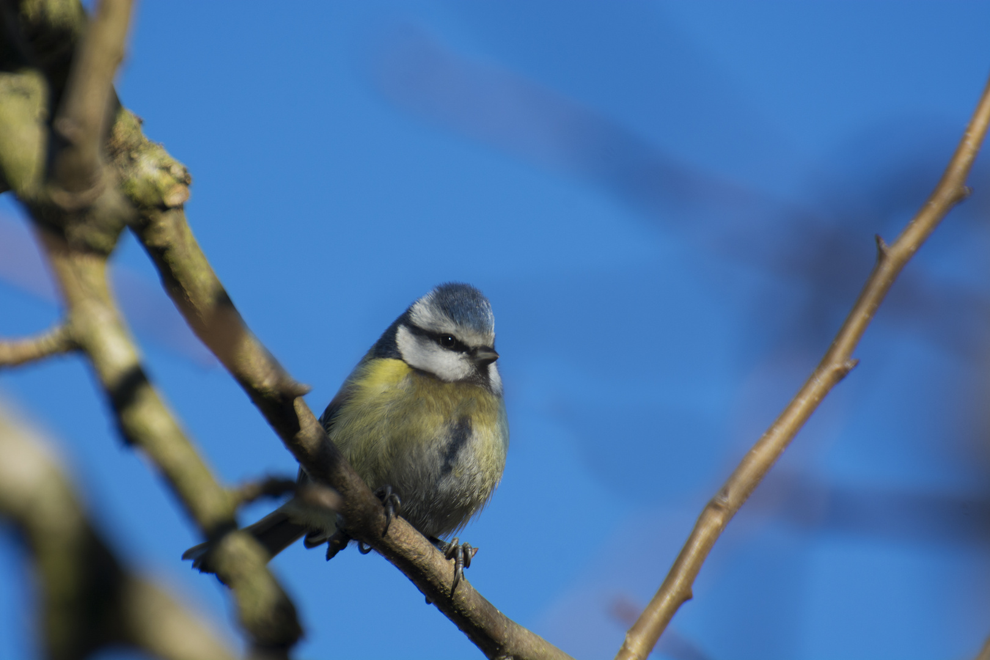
To grasp the bird perched on branch at <414, 428>, the gripper must open about 4.5 cm.
